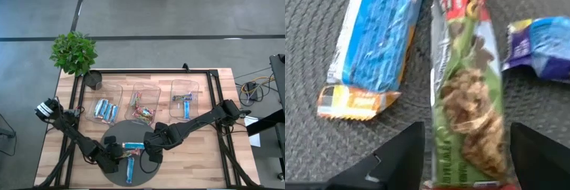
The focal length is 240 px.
**Question:** In the wrist camera, up or down from the end effector centerline, how far is the red-and-green bar seen at column 467, row 73? Reply in plain English.
**Answer:** Moving 26 mm up aligns it.

**Question:** In this picture, how far from the camera is the red-and-green bar seen at column 467, row 73? Reply in plain English.
**Answer:** That's 106 mm.

